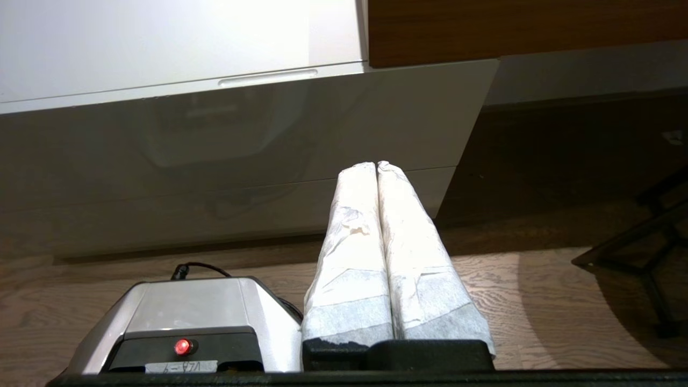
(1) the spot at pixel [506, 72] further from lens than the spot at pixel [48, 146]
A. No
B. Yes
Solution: B
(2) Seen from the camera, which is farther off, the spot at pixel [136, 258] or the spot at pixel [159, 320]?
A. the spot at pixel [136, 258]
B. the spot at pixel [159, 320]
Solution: A
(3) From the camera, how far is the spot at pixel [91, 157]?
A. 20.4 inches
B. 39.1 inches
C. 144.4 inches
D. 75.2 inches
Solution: A
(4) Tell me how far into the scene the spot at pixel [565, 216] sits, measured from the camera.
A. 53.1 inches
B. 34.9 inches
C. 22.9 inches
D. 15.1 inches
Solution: B
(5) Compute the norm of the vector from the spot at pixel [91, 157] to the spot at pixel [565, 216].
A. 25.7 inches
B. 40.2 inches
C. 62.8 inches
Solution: B
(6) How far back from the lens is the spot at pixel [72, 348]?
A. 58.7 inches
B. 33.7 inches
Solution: B
